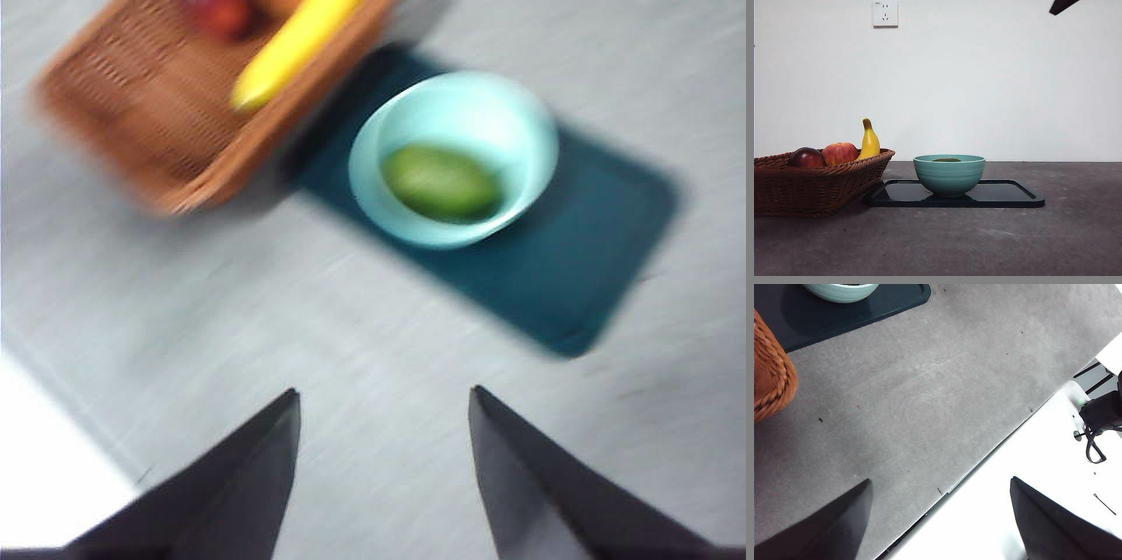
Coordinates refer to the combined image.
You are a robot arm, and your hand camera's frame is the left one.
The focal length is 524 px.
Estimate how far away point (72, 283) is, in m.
0.424
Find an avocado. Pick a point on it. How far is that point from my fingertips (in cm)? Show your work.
Where the fingertips would meet: at (386, 404), depth: about 12.3 cm
Avocado: at (442, 182), depth: about 34.6 cm
Forward = object depth - fingertip depth = 34.6 - 12.3 = 22.3 cm
Right of the fingertips: about 3.9 cm
Down from the fingertips: about -9.3 cm
Total distance = sqrt(forward^2 + right^2 + down^2) = sqrt(22.3^2 + 3.9^2 + (-9.3)^2) = 24.5 cm
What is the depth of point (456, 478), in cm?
33.4
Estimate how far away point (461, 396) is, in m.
0.350
